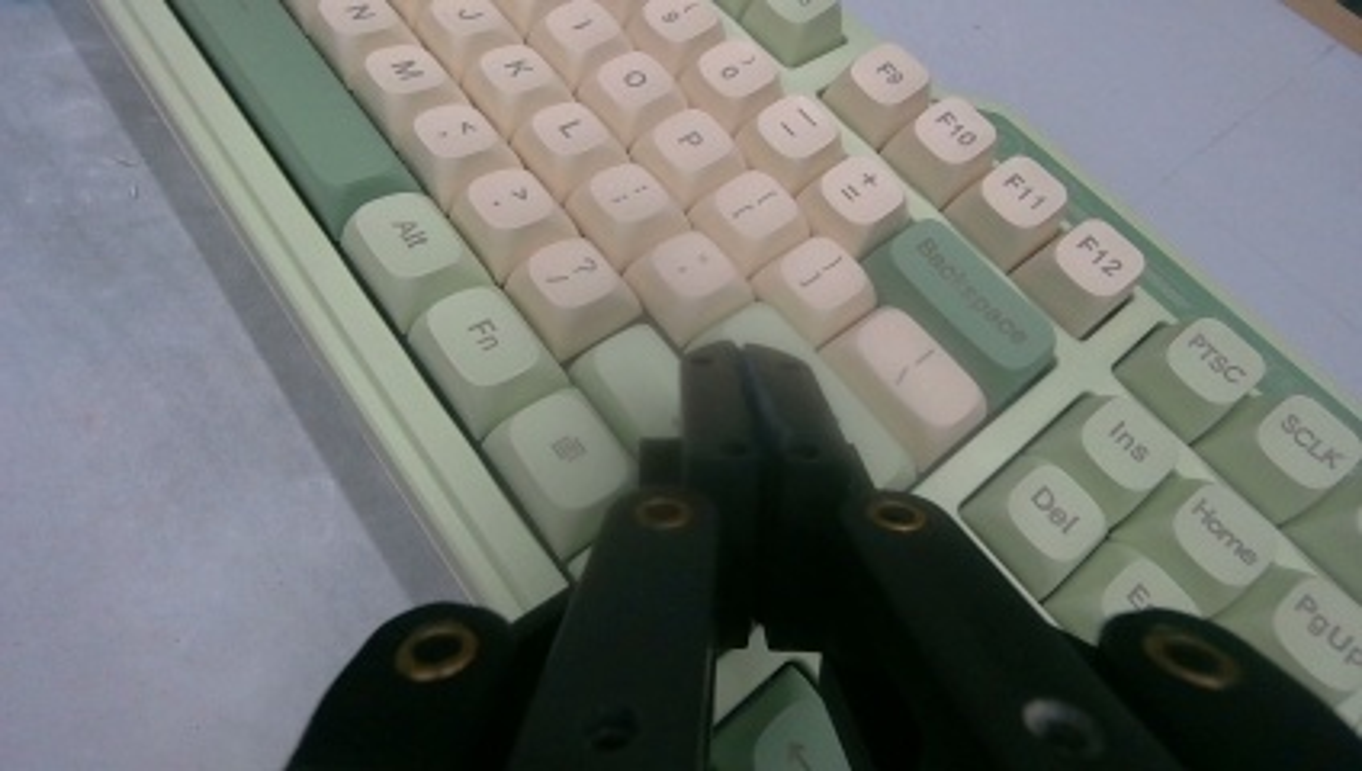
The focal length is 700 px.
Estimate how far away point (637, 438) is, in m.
0.104
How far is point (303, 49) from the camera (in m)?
0.134
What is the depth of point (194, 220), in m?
0.143
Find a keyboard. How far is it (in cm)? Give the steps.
Pixel: (644, 210)
Edges: (255, 252), (1347, 400)
Apparent size = sqrt((1347 - 255)^2 + (400 - 252)^2) = 1102 px
True size: about 20.8 cm
Depth = focal length * true size / apparent size = 700 * 20.8 / 1102 = 13.2 cm
